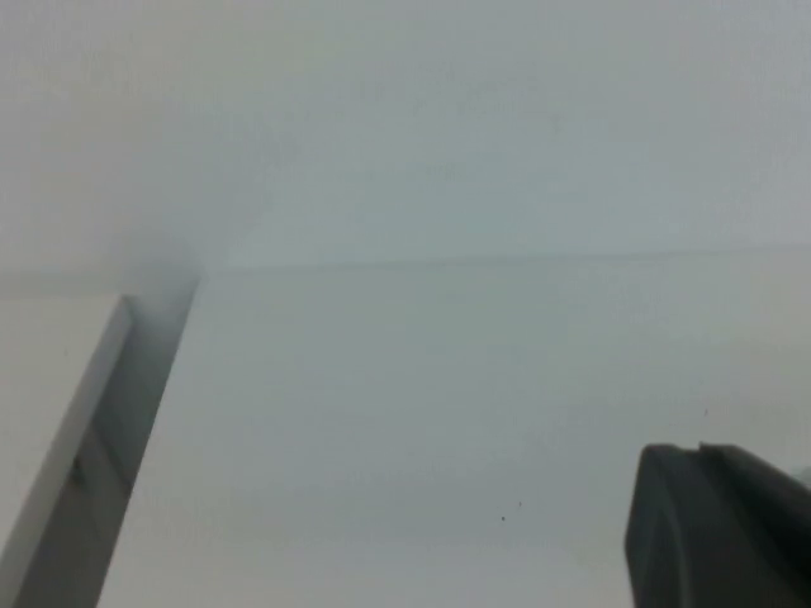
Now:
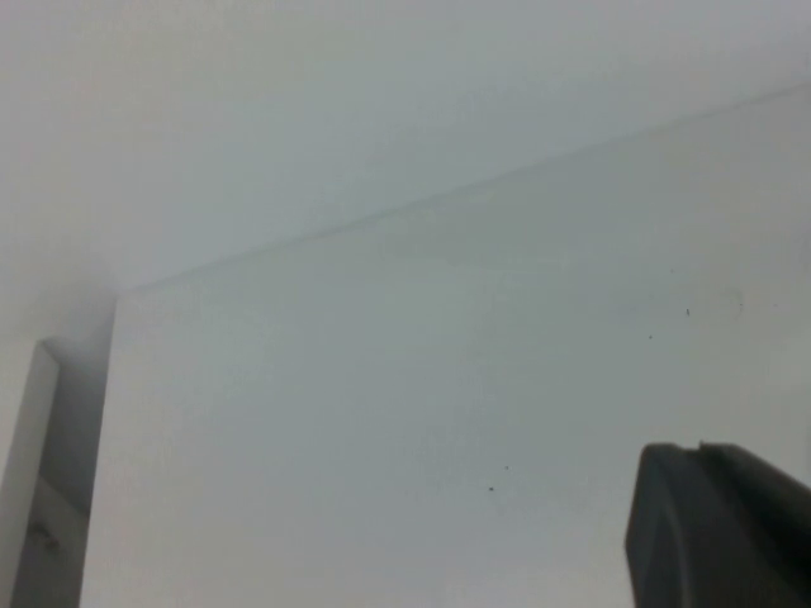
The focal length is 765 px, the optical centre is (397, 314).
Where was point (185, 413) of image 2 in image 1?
[243, 394]
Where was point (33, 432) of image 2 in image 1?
[97, 375]
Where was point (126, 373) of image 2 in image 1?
[198, 345]
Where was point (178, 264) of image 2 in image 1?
[264, 262]
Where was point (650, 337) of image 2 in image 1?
hidden
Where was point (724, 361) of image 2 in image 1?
hidden
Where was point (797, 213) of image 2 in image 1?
out of view
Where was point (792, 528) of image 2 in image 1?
on the gripper
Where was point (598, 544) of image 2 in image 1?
out of view
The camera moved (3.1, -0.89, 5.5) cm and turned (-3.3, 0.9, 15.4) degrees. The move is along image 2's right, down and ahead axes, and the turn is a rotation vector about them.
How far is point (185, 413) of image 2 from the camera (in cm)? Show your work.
Same point in image 1: (243, 394)
Lens distortion: small
Corrected for the turn = (243, 394) rotated by (3.3, -0.9, -15.4) degrees = (252, 390)
Shift in x = 252 - 185 = 67 px
Pixels from centre = 252 - 397 = -145 px
Depth = (focal length × move right - pixels from centre × move ahead) / shift = (765 × 3.1 - (-145) × 5.5) / 67 = (2371.5 - (-797.5)) / 67 = 3169 / 67 = 47.3 cm
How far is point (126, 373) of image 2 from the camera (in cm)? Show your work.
Same point in image 1: (198, 345)
Lens distortion: small
Corrected for the turn = (198, 345) rotated by (3.3, -0.9, -15.4) degrees = (195, 355)
Shift in x = 195 - 126 = 69 px
Pixels from centre = 195 - 397 = -202 px
Depth = (focal length × move right - pixels from centre × move ahead) / shift = (765 × 3.1 - (-202) × 5.5) / 69 = (2371.5 - (-1111)) / 69 = 3482.5 / 69 = 50.5 cm
